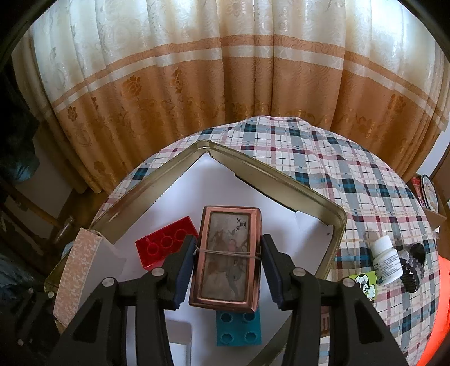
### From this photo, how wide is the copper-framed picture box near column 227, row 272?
40mm

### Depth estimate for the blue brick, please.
90mm

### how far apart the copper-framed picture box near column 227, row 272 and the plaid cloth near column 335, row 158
252mm

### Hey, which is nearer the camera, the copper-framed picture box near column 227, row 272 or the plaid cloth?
the copper-framed picture box

